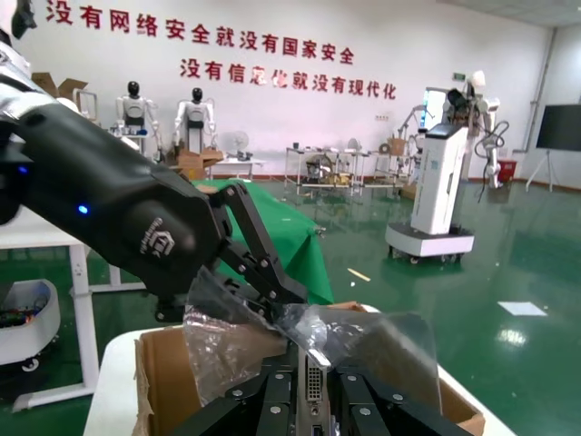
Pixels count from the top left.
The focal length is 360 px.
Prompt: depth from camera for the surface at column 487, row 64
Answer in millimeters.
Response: 6476 millimeters

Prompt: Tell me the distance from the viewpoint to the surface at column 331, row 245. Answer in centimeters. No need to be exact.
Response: 346 centimeters

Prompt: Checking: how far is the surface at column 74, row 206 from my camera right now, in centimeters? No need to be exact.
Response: 22 centimeters

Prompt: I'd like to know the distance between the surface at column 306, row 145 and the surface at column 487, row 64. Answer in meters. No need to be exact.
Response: 3.80 meters

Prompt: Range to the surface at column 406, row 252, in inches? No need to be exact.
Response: 121 inches

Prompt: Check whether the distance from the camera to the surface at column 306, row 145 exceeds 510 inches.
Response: no

